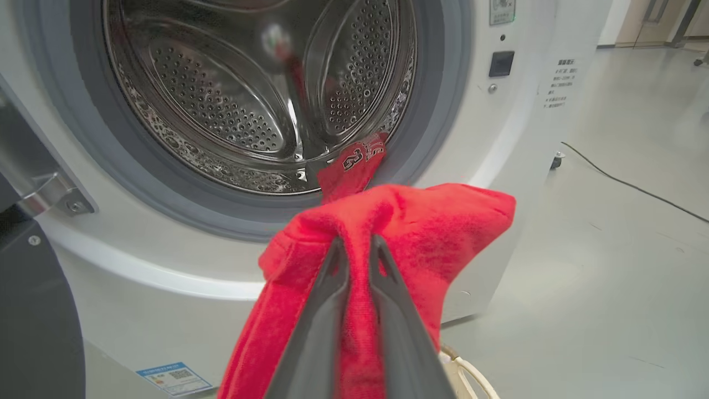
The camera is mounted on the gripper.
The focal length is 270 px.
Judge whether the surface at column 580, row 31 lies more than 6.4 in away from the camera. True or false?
True.
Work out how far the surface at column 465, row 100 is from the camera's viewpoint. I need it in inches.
~9.5 in.
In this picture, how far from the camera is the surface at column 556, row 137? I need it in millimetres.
~275 mm.
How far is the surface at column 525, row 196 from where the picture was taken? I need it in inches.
~12.8 in.
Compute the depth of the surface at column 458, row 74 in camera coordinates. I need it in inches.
~8.8 in.
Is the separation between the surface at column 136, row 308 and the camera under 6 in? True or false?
False.
